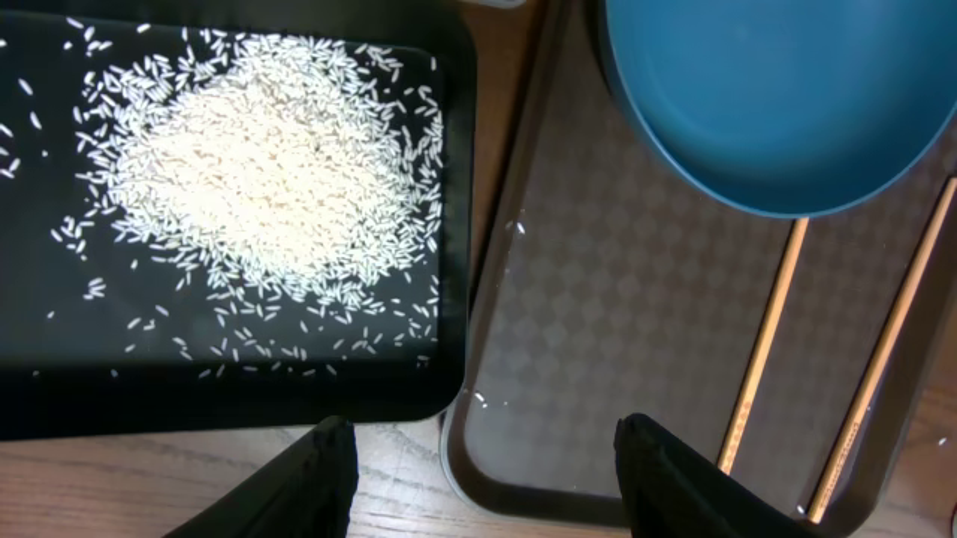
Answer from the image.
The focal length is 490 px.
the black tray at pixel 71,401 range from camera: 22.4 cm
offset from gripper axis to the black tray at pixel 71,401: left 19.1 cm, then down 8.2 cm
